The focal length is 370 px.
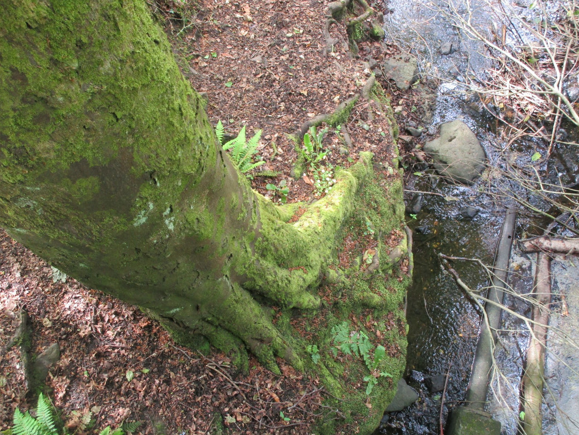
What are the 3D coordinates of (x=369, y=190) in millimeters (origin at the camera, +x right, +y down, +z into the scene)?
(1098, -372, 5109)

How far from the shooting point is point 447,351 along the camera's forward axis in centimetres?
533

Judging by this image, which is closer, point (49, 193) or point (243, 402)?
point (49, 193)

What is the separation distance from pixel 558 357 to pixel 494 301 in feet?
3.56

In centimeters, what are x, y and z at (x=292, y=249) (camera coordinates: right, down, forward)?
(3, 29, 335)

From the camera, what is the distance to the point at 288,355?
337 cm

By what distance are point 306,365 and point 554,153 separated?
6459 mm

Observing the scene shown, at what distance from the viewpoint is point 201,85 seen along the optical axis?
5.58 metres

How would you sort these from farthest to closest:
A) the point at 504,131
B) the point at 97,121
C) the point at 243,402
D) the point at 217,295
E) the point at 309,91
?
the point at 504,131 > the point at 309,91 > the point at 243,402 > the point at 217,295 > the point at 97,121

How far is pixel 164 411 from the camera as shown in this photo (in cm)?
273

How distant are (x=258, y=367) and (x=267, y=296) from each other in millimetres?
657

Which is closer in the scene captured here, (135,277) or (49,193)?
(49,193)

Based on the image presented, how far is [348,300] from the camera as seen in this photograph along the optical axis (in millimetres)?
4074

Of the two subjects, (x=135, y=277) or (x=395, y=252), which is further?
(x=395, y=252)

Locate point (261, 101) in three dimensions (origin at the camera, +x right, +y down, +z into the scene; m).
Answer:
(-0.42, -1.71, 5.50)

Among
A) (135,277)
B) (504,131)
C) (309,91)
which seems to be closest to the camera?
(135,277)

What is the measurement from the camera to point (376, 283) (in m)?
4.46

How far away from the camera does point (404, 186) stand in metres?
6.70

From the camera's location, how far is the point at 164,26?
5915 millimetres

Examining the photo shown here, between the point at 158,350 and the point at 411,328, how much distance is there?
390cm

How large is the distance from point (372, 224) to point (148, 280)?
3.42 meters

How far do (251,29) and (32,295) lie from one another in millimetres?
5538

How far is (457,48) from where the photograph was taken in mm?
8638
